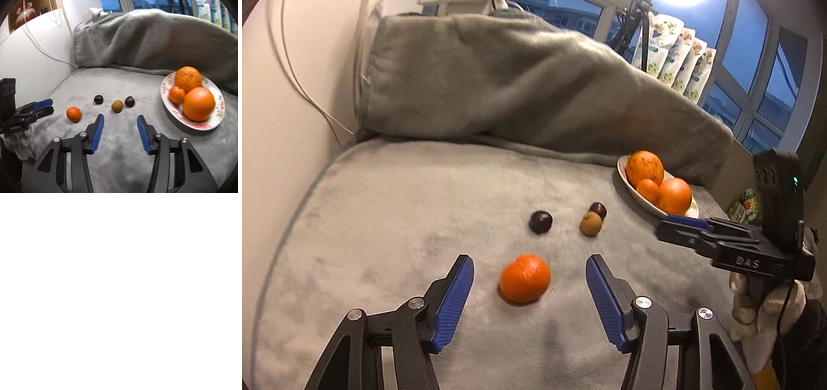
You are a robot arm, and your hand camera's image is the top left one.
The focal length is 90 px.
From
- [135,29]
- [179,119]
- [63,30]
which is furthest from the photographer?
[63,30]

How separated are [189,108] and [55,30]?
0.559 metres

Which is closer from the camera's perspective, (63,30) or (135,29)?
(135,29)

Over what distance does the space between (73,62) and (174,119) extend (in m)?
0.505

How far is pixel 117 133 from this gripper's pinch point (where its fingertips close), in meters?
0.057

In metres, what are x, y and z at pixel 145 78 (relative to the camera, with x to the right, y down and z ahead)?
(0.078, -0.048, 0.272)

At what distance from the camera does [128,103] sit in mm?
205

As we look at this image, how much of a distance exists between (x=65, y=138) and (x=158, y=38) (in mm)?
348

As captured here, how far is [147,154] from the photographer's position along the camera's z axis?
124mm

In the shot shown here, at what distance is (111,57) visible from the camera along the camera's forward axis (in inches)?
12.61

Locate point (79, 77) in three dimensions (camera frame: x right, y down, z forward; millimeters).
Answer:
(-174, -70, 373)

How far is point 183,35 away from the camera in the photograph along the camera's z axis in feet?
0.496

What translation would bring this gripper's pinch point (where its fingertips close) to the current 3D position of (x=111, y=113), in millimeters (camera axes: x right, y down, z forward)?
(-19, 10, 76)

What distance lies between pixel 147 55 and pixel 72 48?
0.385 meters

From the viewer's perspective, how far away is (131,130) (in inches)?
6.51

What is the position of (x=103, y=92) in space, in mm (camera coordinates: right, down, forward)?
(-47, -2, 265)

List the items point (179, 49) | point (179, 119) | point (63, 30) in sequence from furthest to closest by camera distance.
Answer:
1. point (63, 30)
2. point (179, 49)
3. point (179, 119)

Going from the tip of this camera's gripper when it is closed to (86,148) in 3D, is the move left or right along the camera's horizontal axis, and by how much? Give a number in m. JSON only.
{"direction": "left", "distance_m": 0.028}

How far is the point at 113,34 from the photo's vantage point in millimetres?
254

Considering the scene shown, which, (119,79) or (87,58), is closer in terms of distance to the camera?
(119,79)

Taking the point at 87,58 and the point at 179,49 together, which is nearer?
the point at 179,49

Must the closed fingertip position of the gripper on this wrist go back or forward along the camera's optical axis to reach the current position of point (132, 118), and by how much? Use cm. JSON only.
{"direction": "forward", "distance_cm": 5.6}

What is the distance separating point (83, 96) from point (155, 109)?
210 millimetres

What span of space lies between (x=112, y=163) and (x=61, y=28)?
1.818ft

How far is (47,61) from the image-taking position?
0.306m

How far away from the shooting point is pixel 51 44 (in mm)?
291

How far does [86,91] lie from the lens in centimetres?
28.9
